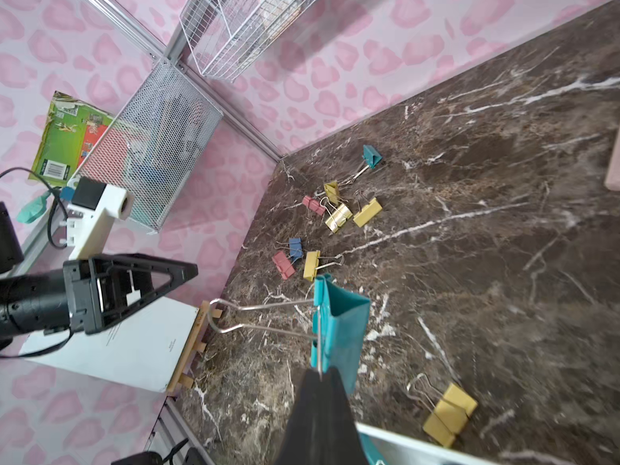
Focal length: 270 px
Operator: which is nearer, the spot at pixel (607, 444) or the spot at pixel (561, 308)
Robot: The spot at pixel (607, 444)
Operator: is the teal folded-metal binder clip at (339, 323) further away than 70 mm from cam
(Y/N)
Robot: Y
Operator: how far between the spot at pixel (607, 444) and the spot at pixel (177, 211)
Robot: 822 mm
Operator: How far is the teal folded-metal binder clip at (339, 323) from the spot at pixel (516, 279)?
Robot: 259 mm
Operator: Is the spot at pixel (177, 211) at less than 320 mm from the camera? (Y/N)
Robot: N
